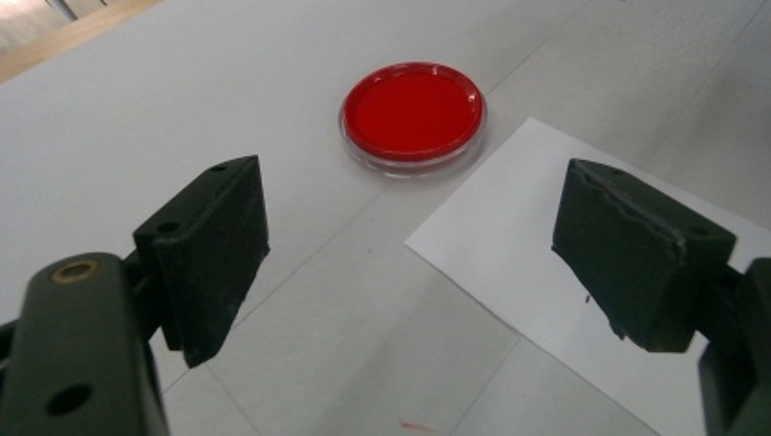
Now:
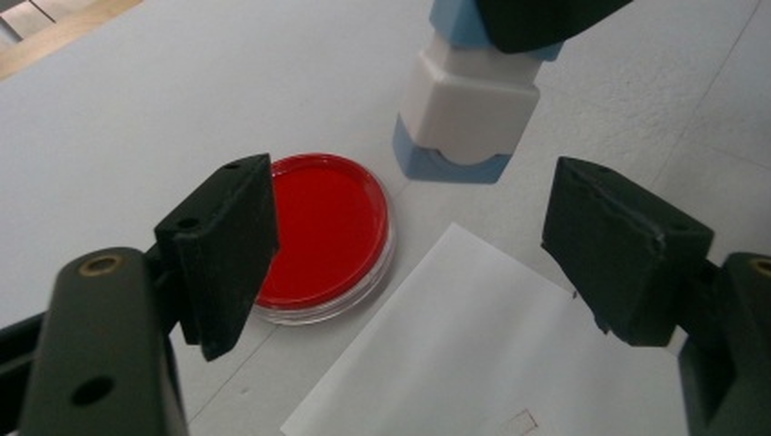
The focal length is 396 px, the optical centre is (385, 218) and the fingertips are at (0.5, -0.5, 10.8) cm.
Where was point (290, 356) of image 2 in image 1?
[403, 199]
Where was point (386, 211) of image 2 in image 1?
[481, 105]
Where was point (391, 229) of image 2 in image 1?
[485, 118]
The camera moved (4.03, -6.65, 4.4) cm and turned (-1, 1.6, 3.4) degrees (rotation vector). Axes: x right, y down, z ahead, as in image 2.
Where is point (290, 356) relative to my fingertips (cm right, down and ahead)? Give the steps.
Same point in image 1: (403, 199)
Lens distortion: small
Without the rotation = (403, 199) rotated by (1, -1.6, -3.4) degrees = (391, 191)
Disparity in y = 191 - 356 = -165 px
Pixels from centre = 191 - 218 = -27 px
Depth = (focal length * move down - pixels from centre * move ahead) / disparity = (396 * (-6.65) - (-27) * 4.4) / (-165) = (-2633.4 - (-118.8)) / (-165) = -2514.6 / (-165) = 15.2 cm
Right of the camera = (x - centre x) * depth / focal length = (290 - 385) * 15.2 / 396 = -3.6 cm
Down from the camera = (y - centre y) * depth / focal length = (356 - 218) * 15.2 / 396 = 5.3 cm
Offset = (right, down, depth) - fingertips = (-3.6, 5.3, 15.2) - (0.5, -0.5, 10.8) = (-4.1, 5.8, 4.4) cm
Between the fingers? no
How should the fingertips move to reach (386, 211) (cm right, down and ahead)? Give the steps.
Same point in image 1: (481, 105)
Lens distortion: small
Without the rotation = (481, 105) rotated by (1, -1.6, -3.4) degrees = (463, 93)
Disparity in y = 93 - 211 = -118 px
Pixels from centre = 93 - 218 = -125 px
Depth = (focal length * move down - pixels from centre * move ahead) / disparity = (396 * (-6.65) - (-125) * 4.4) / (-118) = (-2633.4 - (-550)) / (-118) = -2083.4 / (-118) = 17.7 cm
Right of the camera = (x - centre x) * depth / focal length = (386 - 385) * 17.7 / 396 = 0.0 cm
Down from the camera = (y - centre y) * depth / focal length = (211 - 218) * 17.7 / 396 = -0.3 cm
Offset = (right, down, depth) - fingertips = (0.0, -0.3, 17.7) - (0.5, -0.5, 10.8) = (-0.5, 0.2, 6.9) cm
Between the fingers? no
